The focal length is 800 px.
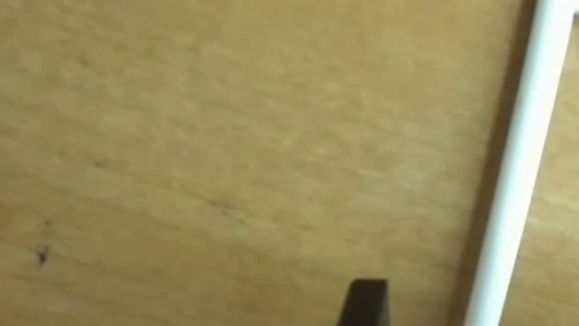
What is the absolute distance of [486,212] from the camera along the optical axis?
0.184 m

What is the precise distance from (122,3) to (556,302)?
0.120 meters

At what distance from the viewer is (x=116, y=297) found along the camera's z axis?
201 millimetres

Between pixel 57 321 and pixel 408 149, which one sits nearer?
pixel 408 149

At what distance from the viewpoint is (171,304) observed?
0.656ft

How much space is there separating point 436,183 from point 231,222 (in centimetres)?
4.9

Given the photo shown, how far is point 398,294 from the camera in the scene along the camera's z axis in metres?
0.192

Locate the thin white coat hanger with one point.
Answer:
(525,145)

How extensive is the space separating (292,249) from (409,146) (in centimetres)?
3.7

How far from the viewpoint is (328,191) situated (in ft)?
0.617

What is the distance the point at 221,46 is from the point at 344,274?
0.059 metres

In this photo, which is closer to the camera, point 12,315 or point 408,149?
point 408,149

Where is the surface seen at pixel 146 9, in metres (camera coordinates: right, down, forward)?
(-0.029, -0.032, 0.183)

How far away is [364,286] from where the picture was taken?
0.488ft

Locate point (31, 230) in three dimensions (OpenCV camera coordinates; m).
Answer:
(-0.058, 0.016, 0.199)

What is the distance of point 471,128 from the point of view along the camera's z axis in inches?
7.08

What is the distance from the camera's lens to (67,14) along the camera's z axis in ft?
0.609
